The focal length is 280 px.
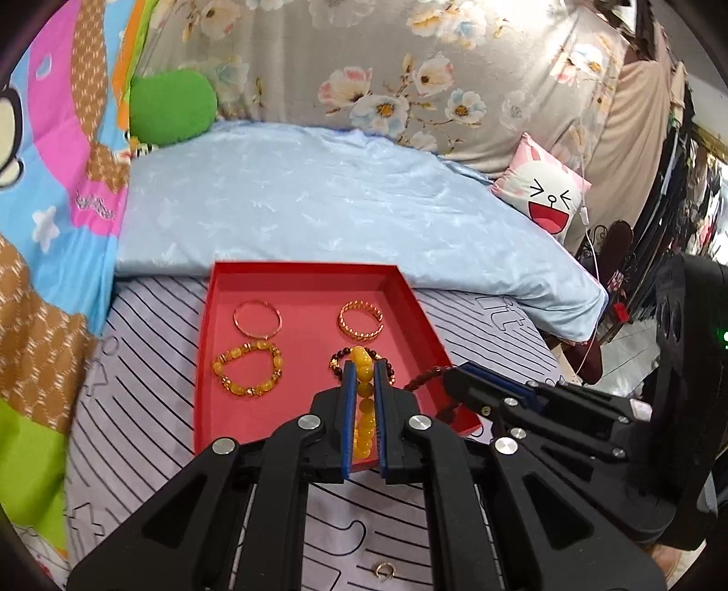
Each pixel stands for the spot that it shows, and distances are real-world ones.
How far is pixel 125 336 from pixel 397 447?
327mm

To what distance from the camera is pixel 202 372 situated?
20.5 cm

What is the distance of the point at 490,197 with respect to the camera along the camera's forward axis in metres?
0.912

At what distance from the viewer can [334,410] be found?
0.283ft

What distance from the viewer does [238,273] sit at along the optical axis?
1.036ft

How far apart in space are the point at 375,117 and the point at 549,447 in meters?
1.111

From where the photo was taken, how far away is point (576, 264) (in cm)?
76.0

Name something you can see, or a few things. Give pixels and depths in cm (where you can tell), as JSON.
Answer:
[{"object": "thin gold bangle", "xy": [257, 319]}, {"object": "green cushion", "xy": [171, 107], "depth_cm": 53.5}, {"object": "red tray", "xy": [204, 364], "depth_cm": 21.7}, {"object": "gold chain bracelet", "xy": [361, 318]}, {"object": "striped grey bedspread", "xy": [137, 455]}, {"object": "yellow bead bracelet", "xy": [363, 405]}]

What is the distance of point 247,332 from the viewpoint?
294mm

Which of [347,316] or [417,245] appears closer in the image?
[347,316]

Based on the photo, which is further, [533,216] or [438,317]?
[533,216]

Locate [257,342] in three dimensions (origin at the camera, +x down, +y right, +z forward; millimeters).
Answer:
(50, -114, 282)

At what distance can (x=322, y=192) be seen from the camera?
0.527 metres

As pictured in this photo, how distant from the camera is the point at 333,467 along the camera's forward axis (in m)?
0.063

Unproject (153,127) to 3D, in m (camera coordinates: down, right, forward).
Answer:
(-0.475, -0.596, 0.513)

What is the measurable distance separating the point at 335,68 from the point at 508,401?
1.041 metres

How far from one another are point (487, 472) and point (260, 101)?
1095 mm
